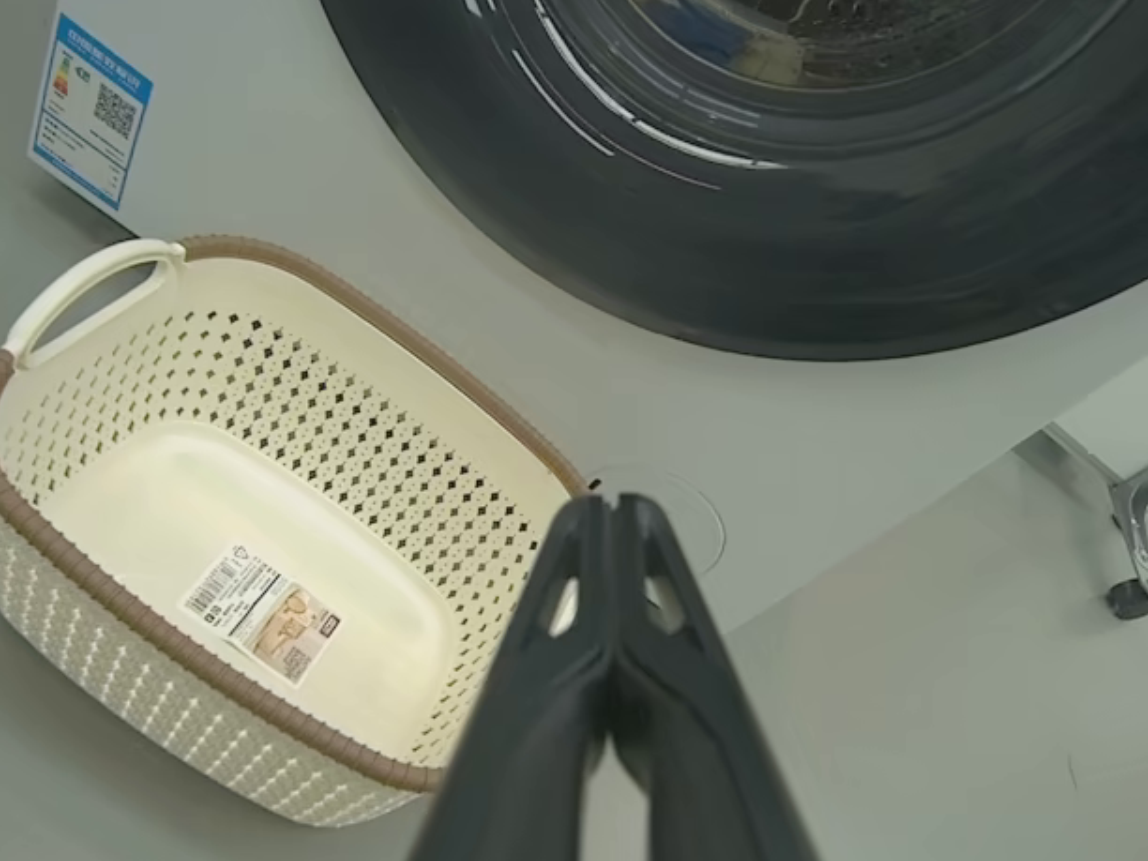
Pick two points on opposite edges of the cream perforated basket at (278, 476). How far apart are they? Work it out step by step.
Real size: about 23.7 cm
Endpoints: (115, 712), (391, 316)
Size in the image = sqrt((391 - 115)^2 + (712 - 316)^2) = 483 px
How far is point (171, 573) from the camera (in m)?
0.496
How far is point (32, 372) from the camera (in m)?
0.398
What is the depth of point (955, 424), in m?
0.506
